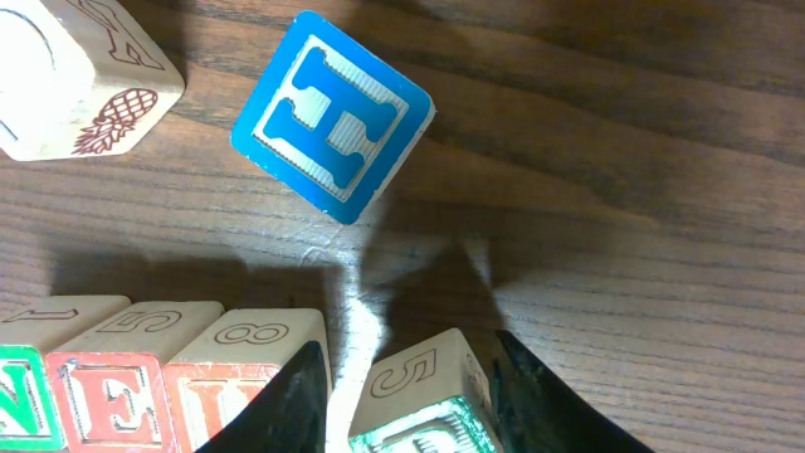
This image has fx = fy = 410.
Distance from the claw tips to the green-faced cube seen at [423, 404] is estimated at 0.5 in.
